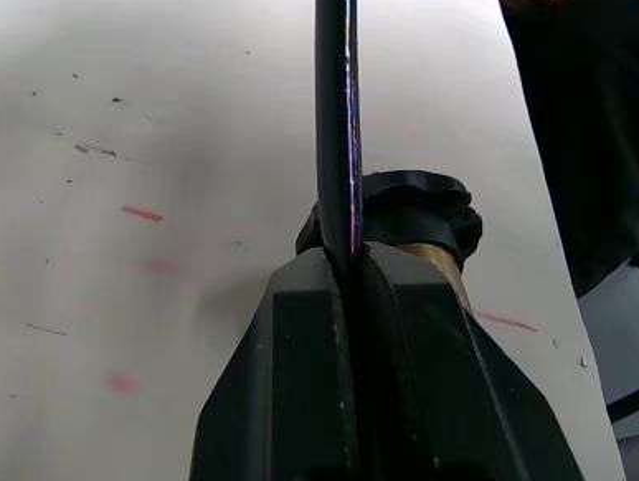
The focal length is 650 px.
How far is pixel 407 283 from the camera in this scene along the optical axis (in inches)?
3.01

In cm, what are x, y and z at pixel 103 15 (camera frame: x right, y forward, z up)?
(-7.8, 22.5, 8.0)

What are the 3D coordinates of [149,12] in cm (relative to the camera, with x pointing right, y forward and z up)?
(-6.4, 23.5, 8.5)

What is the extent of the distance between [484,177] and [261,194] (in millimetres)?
78

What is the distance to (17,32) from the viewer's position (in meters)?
0.204

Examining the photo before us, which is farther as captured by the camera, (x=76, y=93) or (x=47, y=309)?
(x=76, y=93)

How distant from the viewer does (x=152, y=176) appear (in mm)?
170

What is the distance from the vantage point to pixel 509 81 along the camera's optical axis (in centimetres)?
26.9

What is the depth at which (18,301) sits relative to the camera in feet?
0.436

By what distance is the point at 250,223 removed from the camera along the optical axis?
0.166m

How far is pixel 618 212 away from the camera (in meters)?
0.650

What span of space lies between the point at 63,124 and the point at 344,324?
13.5cm

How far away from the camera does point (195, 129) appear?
189 mm

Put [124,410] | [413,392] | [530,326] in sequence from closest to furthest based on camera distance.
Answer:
1. [413,392]
2. [124,410]
3. [530,326]

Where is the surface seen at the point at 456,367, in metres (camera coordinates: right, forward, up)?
(0.014, 0.067, -0.013)

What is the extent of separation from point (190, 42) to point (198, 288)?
0.376ft

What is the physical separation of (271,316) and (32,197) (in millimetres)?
106

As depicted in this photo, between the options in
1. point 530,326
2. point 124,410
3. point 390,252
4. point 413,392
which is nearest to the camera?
point 413,392

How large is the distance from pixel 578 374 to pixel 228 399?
0.401 ft

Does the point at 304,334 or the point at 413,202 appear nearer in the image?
the point at 304,334

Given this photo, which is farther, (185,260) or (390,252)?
(185,260)

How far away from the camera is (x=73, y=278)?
140 mm

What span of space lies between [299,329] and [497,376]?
2.1cm
